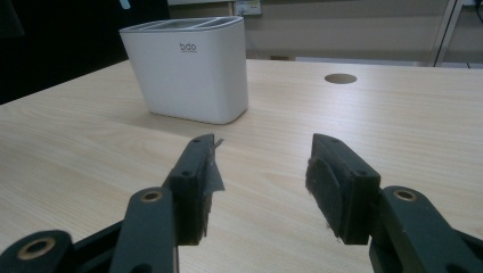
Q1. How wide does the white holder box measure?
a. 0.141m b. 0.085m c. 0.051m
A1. a. 0.141m

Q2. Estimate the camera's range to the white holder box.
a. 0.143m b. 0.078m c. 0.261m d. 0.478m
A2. c. 0.261m

